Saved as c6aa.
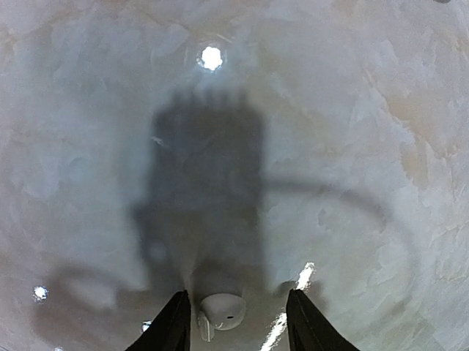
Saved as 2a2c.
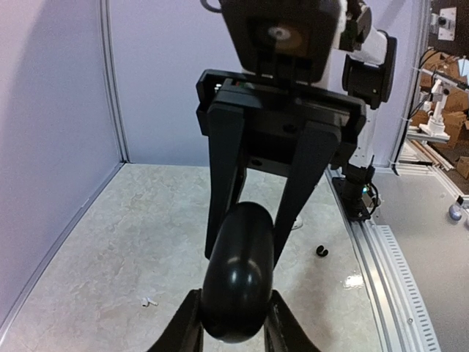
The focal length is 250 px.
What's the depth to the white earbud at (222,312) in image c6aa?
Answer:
The distance between the lens and the white earbud at (222,312) in image c6aa is 8.6 cm.
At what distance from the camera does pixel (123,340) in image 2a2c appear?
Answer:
Relative to the camera, pixel (123,340) in image 2a2c sits at a depth of 33.4 cm.
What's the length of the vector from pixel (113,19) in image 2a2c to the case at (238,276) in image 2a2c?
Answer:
The 3D distance between pixel (113,19) in image 2a2c and the case at (238,276) in image 2a2c comes to 87.8 cm.
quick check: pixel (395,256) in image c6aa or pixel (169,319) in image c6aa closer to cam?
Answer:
In the depth comparison of pixel (395,256) in image c6aa and pixel (169,319) in image c6aa, the closer one is pixel (169,319) in image c6aa.
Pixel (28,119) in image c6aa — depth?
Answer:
From the lens, pixel (28,119) in image c6aa is about 6.9 cm away.
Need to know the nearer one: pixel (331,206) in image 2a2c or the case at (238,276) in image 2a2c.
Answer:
Of pixel (331,206) in image 2a2c and the case at (238,276) in image 2a2c, the one in front from the camera's view is the case at (238,276) in image 2a2c.
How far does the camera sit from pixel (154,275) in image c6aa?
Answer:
Looking through the camera, pixel (154,275) in image c6aa is about 9.0 cm away.
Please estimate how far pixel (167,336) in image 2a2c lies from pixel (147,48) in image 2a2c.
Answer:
The direct distance between pixel (167,336) in image 2a2c and pixel (147,48) in image 2a2c works out to 81.8 cm.
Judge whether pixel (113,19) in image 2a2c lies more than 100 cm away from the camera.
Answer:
no
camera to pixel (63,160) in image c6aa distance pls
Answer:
Relative to the camera, pixel (63,160) in image c6aa sits at a depth of 7.5 cm.
